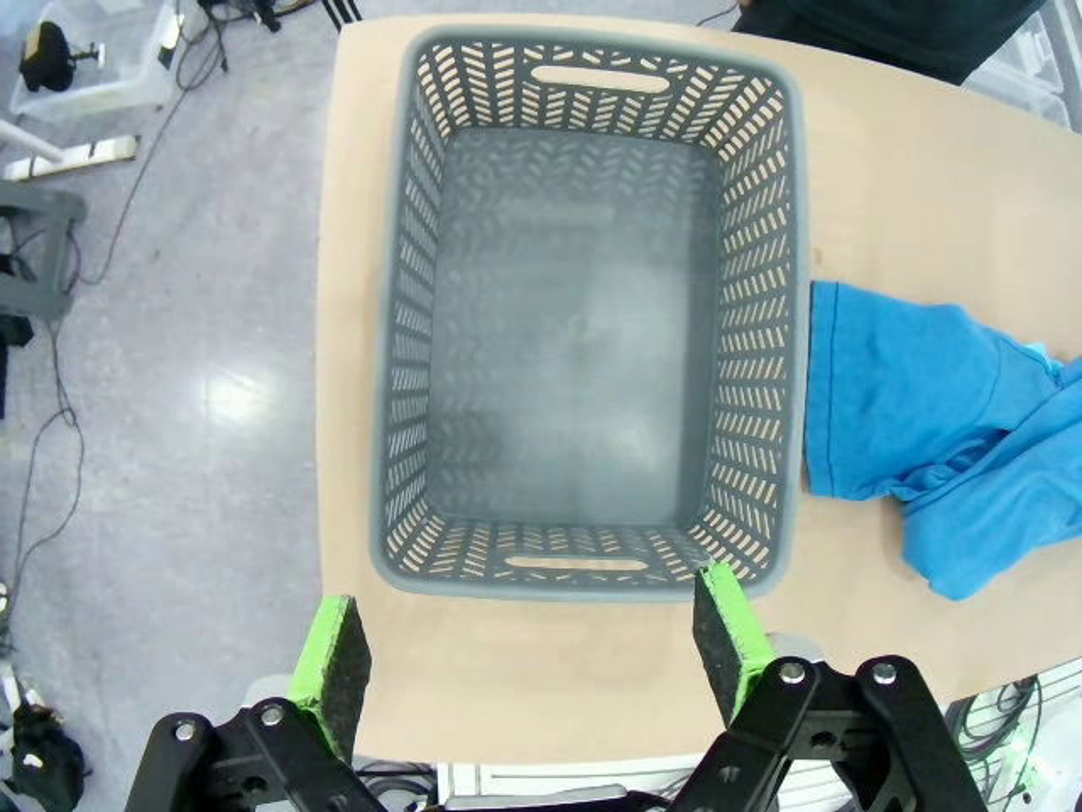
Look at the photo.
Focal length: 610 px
[request] The blue cloth located at 952,418 stays where it is. Does the grey basket located at 595,345 need to be moved left or right to reach it?
[reply] right
[request] I need to know whether the grey basket located at 595,345 is narrow enough for fingers that open to 30 centimetres. Is it?
[reply] yes
